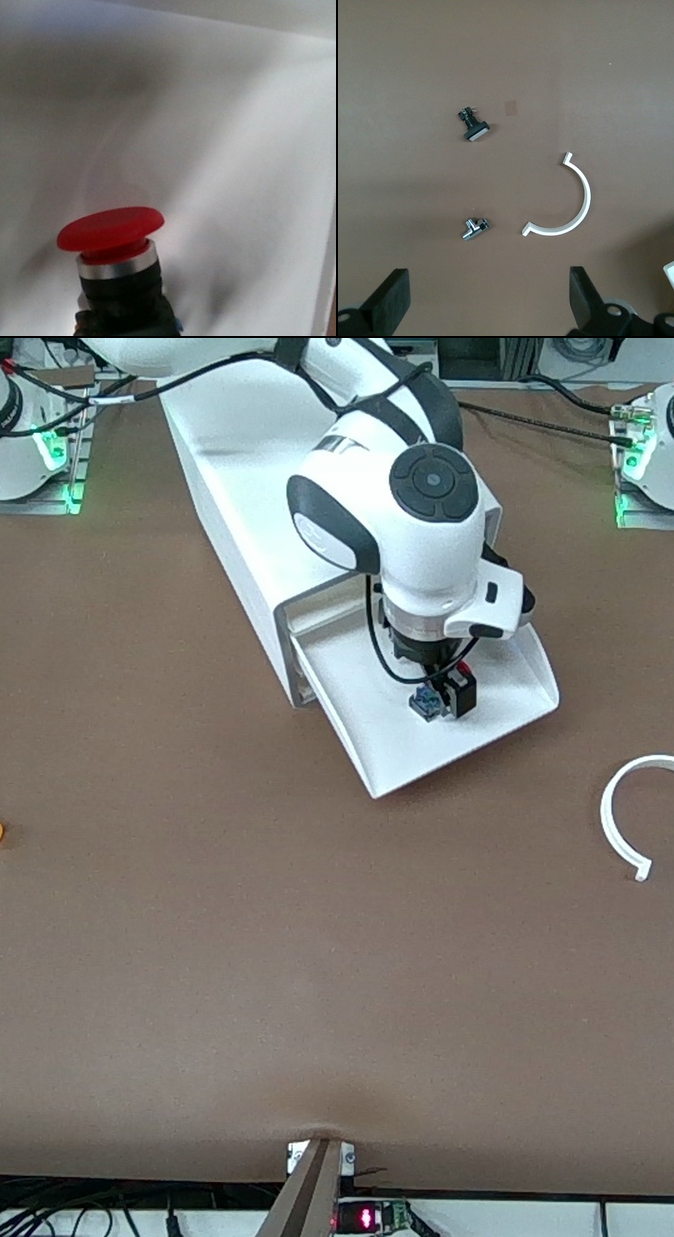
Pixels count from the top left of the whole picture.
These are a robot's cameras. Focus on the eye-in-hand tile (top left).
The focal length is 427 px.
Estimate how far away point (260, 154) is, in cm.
17.3
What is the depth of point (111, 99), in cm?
16.8
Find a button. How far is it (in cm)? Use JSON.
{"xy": [119, 309], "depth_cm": 14.6}
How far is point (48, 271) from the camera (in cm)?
17.3
